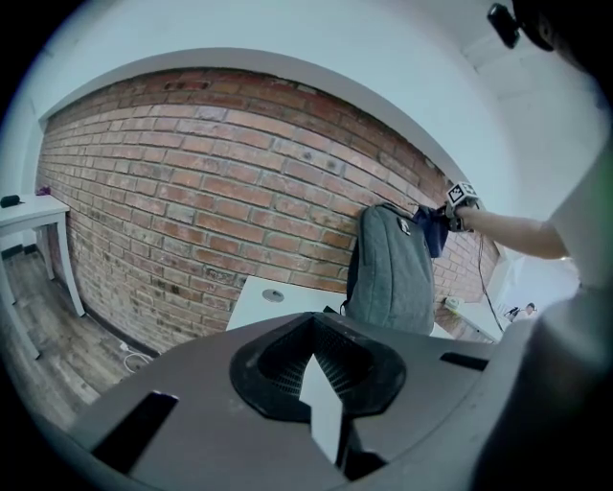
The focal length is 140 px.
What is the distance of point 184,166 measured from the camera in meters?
0.349

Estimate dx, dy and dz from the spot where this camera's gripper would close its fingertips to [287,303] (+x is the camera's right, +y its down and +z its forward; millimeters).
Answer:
(-66, 120, 285)

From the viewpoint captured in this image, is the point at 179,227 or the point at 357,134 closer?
the point at 179,227

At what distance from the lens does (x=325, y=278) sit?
1.738 ft

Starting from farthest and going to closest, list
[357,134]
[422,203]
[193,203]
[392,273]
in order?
[422,203] > [357,134] > [193,203] > [392,273]

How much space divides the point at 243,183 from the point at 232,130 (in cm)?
18.3

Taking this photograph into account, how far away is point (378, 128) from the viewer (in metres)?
0.428

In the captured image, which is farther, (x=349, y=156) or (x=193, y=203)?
(x=349, y=156)

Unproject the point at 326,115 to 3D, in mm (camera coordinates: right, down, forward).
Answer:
(61, -434, 392)

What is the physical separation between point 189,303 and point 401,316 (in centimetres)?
70.9

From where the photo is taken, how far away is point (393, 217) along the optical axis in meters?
0.430

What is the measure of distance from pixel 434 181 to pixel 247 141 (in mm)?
811

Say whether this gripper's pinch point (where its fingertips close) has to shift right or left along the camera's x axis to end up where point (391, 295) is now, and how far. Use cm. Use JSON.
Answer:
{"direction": "right", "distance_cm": 17.3}

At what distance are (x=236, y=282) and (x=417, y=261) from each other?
1.891 ft

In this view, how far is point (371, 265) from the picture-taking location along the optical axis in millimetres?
325

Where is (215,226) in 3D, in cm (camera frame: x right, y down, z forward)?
(-29.5, -5.3, 41.5)

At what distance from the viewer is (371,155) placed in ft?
1.484

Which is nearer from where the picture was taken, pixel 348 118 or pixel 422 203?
pixel 348 118

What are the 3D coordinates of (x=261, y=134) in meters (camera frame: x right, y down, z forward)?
(-0.147, -0.341, 0.377)

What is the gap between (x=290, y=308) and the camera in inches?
14.82

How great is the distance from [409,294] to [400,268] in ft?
0.212

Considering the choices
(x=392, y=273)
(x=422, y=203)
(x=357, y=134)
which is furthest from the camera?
(x=422, y=203)

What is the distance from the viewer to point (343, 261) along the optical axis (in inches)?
20.77

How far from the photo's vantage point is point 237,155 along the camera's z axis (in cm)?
37.9

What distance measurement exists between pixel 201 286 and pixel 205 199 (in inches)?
12.13

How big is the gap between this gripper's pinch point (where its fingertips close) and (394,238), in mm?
346

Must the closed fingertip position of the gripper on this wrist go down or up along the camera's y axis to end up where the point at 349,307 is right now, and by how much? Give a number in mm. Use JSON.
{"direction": "down", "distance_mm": 115}
